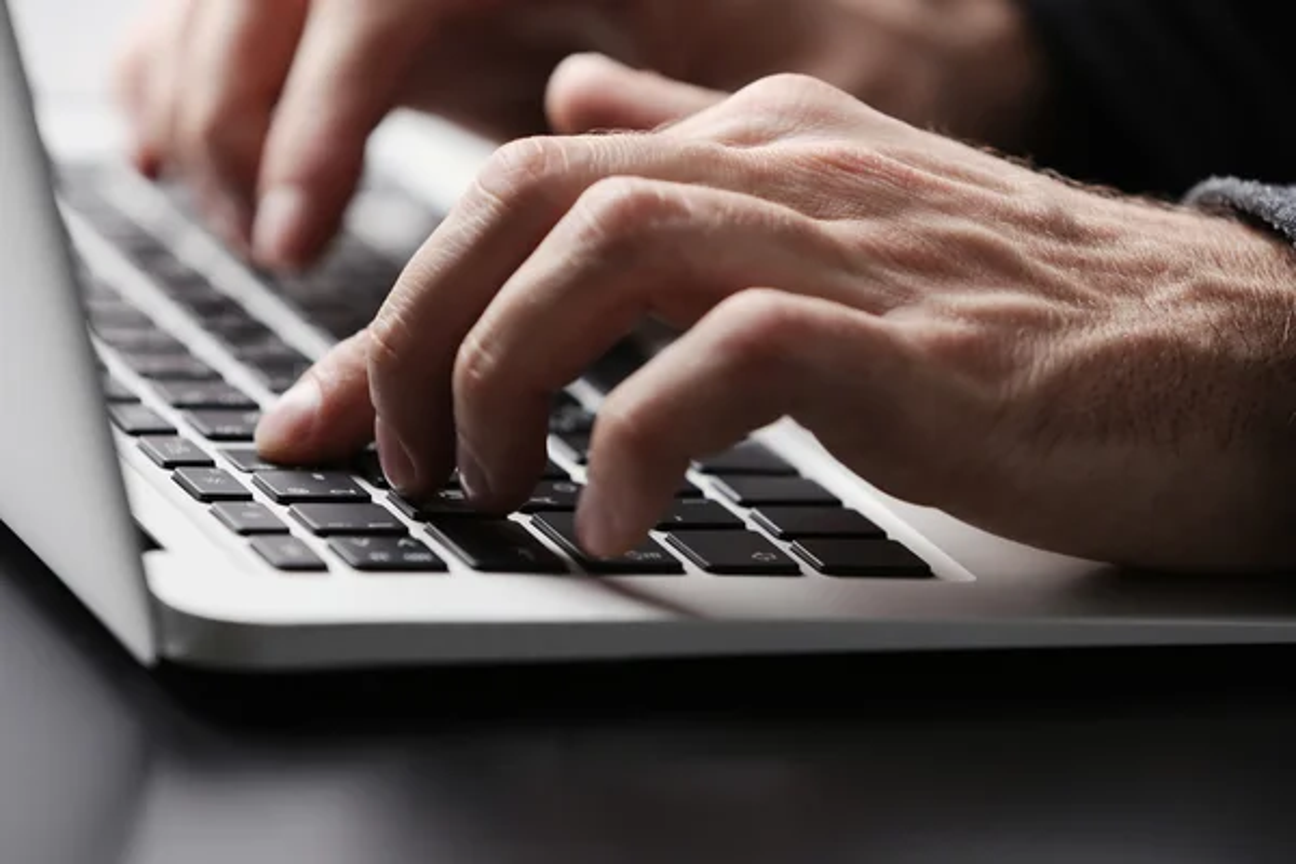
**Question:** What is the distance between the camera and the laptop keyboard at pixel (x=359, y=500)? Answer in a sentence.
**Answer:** The range from the camera to the laptop keyboard at pixel (x=359, y=500) is 402 mm.

